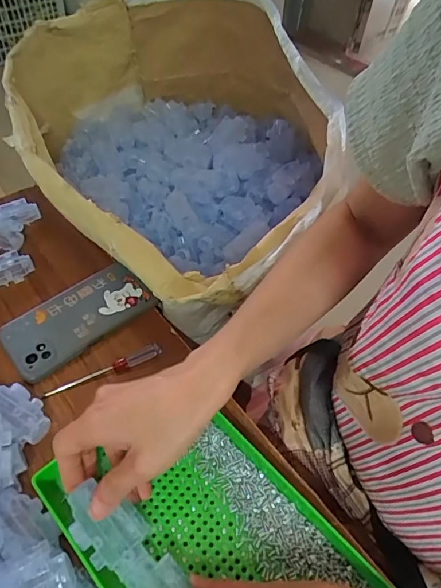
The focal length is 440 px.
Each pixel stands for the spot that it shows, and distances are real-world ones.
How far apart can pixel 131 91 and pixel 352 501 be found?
0.666 m

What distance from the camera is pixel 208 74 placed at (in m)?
0.714

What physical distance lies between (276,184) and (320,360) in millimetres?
235

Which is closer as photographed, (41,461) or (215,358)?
(215,358)

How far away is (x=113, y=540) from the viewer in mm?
322

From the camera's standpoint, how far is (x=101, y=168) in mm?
652

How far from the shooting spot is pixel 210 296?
0.427 m

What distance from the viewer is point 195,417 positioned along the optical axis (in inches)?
12.01

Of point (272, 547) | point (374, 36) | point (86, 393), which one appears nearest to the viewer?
point (272, 547)

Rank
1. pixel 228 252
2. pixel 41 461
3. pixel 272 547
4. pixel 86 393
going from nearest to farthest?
pixel 272 547 < pixel 41 461 < pixel 86 393 < pixel 228 252

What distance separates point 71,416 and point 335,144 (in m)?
0.374

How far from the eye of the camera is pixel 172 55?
2.220ft

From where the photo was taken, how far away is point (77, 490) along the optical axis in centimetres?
33.6

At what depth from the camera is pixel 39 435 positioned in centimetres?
38.8

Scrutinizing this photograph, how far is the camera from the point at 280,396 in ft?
1.741

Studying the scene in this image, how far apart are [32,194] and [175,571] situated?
475 millimetres

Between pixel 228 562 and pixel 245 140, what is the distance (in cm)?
52.4

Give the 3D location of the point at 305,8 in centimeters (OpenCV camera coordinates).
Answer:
(40.5, -136.5, 206.8)

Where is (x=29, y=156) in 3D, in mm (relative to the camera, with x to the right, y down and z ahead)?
(-205, -147, 460)

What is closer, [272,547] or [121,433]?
[121,433]

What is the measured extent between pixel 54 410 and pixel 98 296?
0.127 meters

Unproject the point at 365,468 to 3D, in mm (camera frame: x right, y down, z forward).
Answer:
(124, 150, 392)

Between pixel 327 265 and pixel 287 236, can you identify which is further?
pixel 287 236
